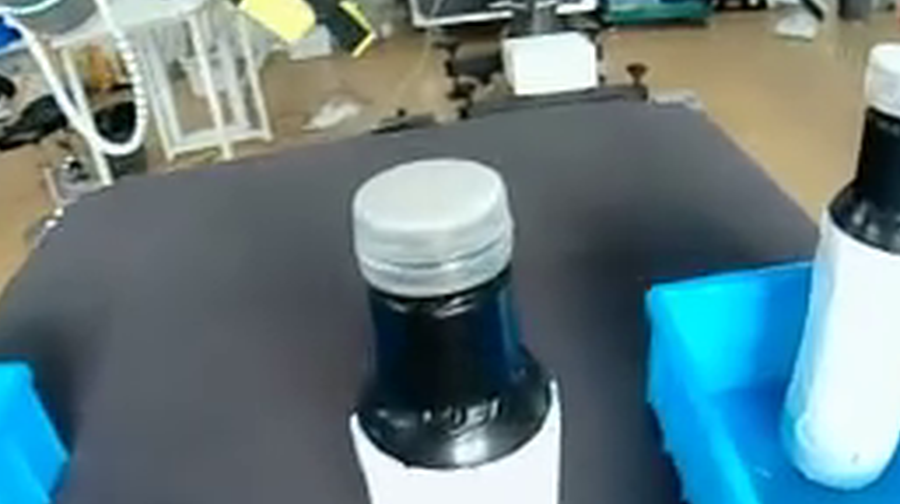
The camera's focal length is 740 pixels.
(1) Would moving the grey cap seen at 432,222 a bit to the left, as the camera sees it, bring it sideways closer to the bottle seen at 884,278?
Solution: No.
(2) Suppose the camera were aimed squarely at the grey cap seen at 432,222. Which way, left or right, should it pan to center the bottle seen at 884,278?
Solution: Right.
